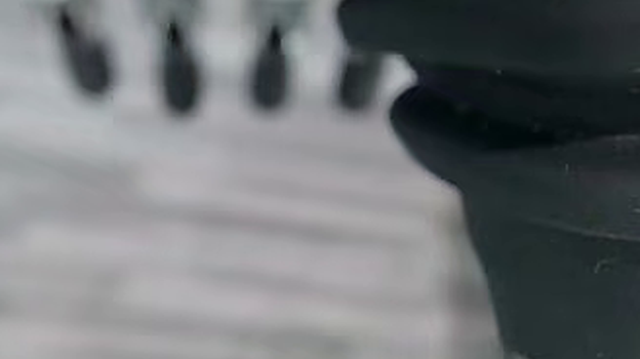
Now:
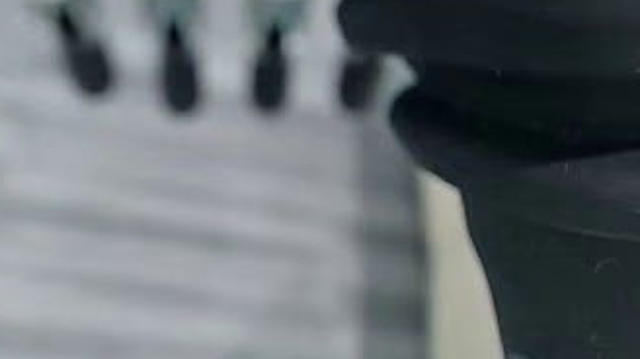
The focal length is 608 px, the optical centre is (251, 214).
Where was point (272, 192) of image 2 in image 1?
[368, 192]
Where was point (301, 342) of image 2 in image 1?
[395, 327]
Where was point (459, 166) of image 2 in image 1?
on the gripper
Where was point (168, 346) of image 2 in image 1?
[284, 330]
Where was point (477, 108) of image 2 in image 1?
on the gripper
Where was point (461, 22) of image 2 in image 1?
on the gripper
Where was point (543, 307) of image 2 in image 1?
on the gripper
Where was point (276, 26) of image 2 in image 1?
on the gripper
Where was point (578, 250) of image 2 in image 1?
on the gripper
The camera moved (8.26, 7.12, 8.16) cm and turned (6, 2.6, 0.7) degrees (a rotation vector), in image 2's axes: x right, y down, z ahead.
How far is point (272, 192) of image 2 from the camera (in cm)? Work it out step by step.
Match in image 1: (368, 192)
Lens distortion: small
Corrected for the turn = (368, 192) rotated by (-6, -2.6, -0.7) degrees = (340, 254)
Parallax in x = 340 - 272 = 68 px
Pixels from centre = 340 - 251 = 89 px
Depth = (focal length × move right - pixels from centre × move ahead) / parallax = (608 × 8.26 - 89 × 8.16) / 68 = (5022.08 - 726.24) / 68 = 4295.84 / 68 = 63.2 cm
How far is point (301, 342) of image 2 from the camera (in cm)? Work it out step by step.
Match in image 1: (395, 327)
Lens distortion: small
Corrected for the turn = (395, 327) rotated by (-6, -2.6, -0.7) degrees = (371, 391)
Parallax in x = 371 - 301 = 70 px
Pixels from centre = 371 - 251 = 120 px
Depth = (focal length × move right - pixels from centre × move ahead) / parallax = (608 × 8.26 - 120 × 8.16) / 70 = (5022.08 - 979.2) / 70 = 4042.88 / 70 = 57.8 cm
